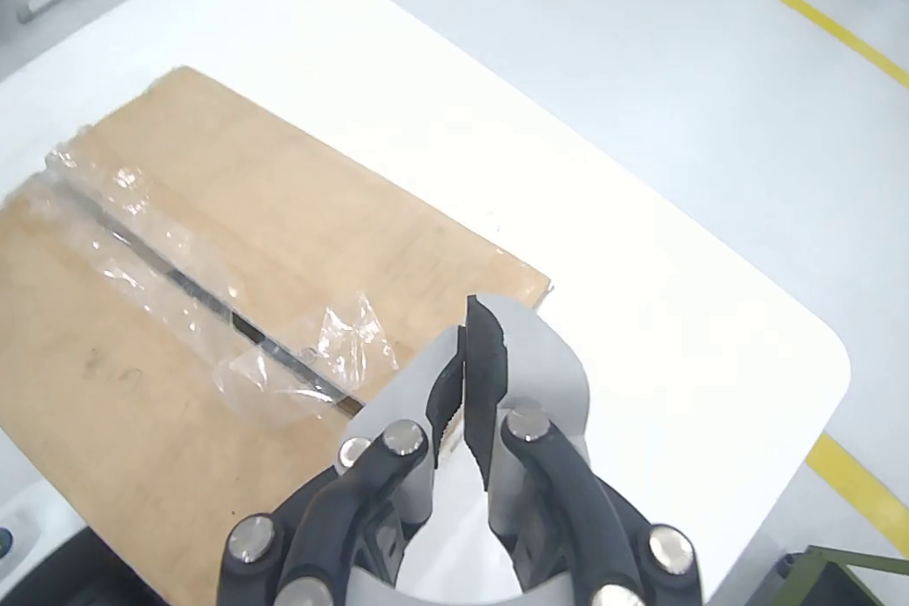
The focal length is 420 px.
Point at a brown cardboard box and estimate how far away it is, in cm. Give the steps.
Position in the image: (100, 390)
Edges: (50, 481), (357, 164)
Apparent span = √((357 − 50)² + (481 − 164)²) = 441 px
Actual span ≈ 23.9 cm
Distance from the camera = focal length × actual span ÷ apparent span = 420 × 23.9 ÷ 441 = 22.8 cm
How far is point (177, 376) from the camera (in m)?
0.217
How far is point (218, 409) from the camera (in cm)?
21.3
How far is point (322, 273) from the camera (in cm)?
23.8
